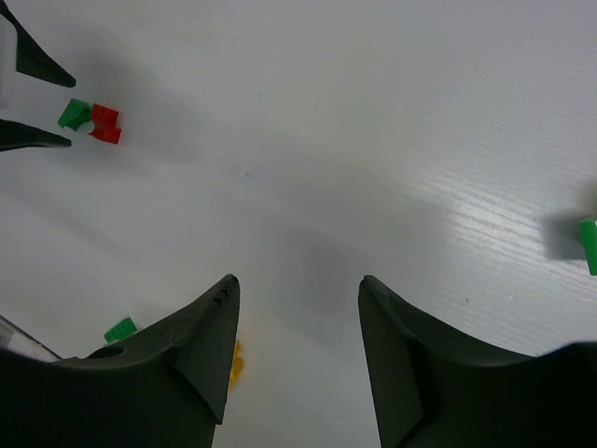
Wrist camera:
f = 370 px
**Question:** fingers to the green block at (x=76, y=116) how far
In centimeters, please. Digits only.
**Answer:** 33.3

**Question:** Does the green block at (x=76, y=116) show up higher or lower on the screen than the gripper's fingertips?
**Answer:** higher

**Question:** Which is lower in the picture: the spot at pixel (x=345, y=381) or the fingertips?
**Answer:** the spot at pixel (x=345, y=381)

